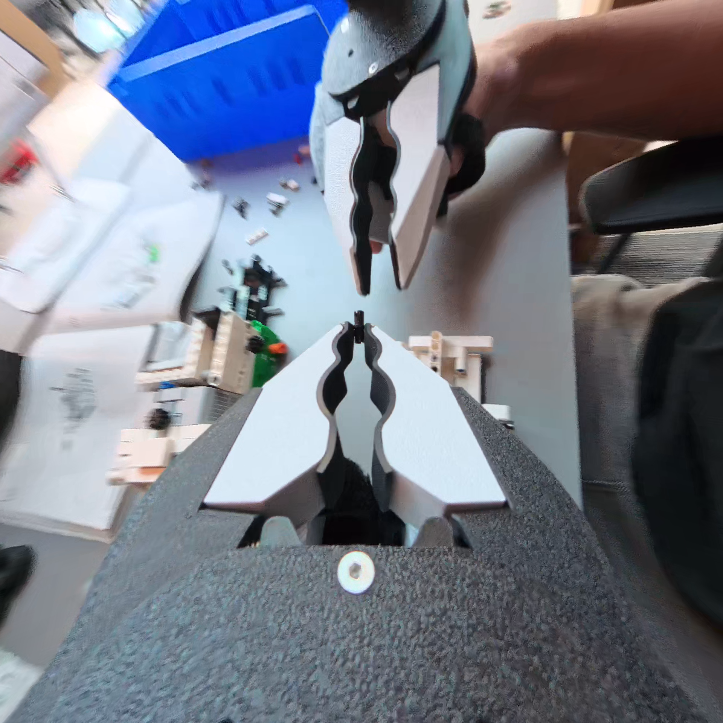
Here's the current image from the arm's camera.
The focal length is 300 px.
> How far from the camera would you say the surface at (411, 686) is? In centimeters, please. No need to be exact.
4 cm
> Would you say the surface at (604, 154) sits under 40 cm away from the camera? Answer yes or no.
No
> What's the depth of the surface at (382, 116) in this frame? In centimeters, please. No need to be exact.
18 cm
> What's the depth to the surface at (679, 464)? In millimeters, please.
243 mm
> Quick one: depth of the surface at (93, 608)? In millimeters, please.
49 mm
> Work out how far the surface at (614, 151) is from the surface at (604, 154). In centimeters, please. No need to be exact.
2 cm
